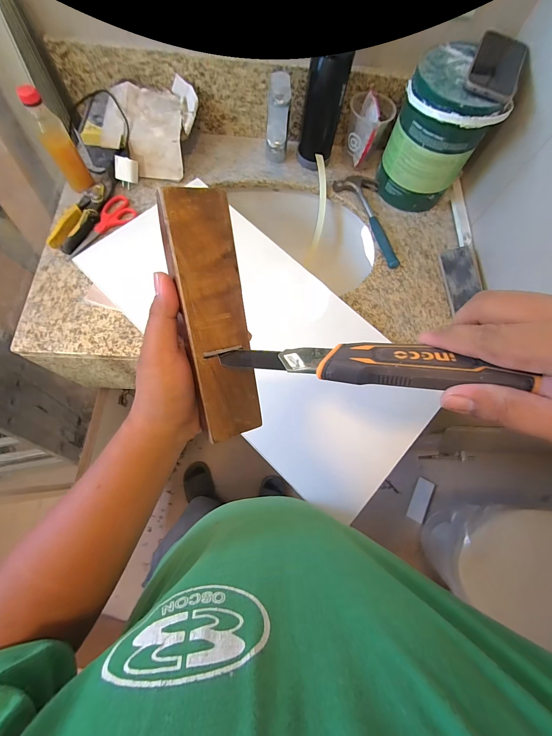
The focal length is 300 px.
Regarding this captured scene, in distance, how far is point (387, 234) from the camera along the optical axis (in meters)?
0.669

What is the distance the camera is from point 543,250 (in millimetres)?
497

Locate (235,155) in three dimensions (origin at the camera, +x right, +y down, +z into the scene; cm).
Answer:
(-9.5, -50.6, 70.8)

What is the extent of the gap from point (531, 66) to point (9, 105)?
100.8 centimetres

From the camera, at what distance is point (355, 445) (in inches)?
18.62

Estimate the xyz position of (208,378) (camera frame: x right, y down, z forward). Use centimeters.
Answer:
(-5.4, 0.8, 23.7)

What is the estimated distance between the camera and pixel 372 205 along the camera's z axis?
27.57 inches

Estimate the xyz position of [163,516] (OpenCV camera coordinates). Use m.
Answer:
(-0.461, 0.610, 1.224)

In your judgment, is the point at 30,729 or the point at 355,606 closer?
the point at 30,729

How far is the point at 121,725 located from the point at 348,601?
0.150m

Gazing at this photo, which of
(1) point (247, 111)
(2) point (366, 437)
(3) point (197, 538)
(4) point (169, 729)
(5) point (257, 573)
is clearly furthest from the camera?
(1) point (247, 111)

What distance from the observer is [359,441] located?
1.552ft

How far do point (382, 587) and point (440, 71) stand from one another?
768 mm

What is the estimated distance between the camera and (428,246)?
2.184 ft

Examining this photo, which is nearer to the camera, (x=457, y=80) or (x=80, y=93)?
(x=457, y=80)

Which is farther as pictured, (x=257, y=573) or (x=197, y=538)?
(x=197, y=538)

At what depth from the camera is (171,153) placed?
24.79 inches

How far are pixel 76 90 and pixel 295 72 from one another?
1.554 ft

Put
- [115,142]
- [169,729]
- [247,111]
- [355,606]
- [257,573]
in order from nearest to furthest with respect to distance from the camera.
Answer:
1. [169,729]
2. [355,606]
3. [257,573]
4. [115,142]
5. [247,111]

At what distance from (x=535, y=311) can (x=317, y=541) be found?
0.261 metres

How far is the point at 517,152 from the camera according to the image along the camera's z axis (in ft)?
1.824

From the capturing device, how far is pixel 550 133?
1.609 ft

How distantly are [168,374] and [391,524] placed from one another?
1.336 m
